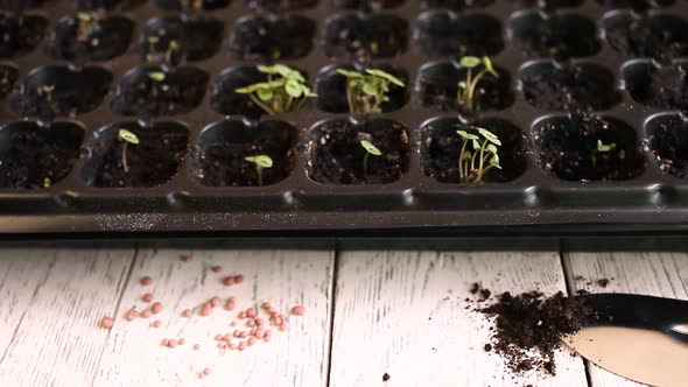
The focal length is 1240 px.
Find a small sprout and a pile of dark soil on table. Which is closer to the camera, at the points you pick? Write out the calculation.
Small sprout: at (279, 90), depth ~ 50.6 cm
Pile of dark soil on table: at (533, 328), depth ~ 44.9 cm
Depths: 44.9 < 50.6
Answer: pile of dark soil on table
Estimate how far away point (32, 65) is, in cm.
51.9
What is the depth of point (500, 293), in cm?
46.5
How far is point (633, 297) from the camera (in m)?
0.452
